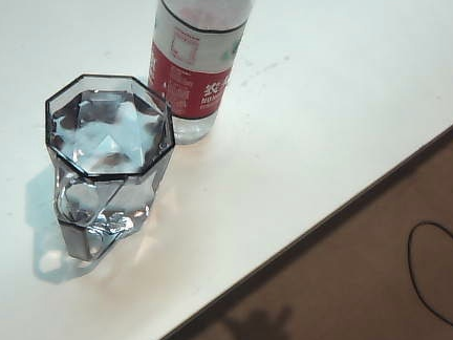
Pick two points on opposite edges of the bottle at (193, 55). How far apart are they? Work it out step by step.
Physical size ≈ 6.2 cm
Endpoints: (152, 50), (233, 61)
Size in pixels = sqrt((233 - 152)^2 + (61 - 50)^2) = 82 px
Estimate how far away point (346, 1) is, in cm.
55.8
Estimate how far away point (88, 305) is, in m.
0.35
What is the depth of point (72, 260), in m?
0.36
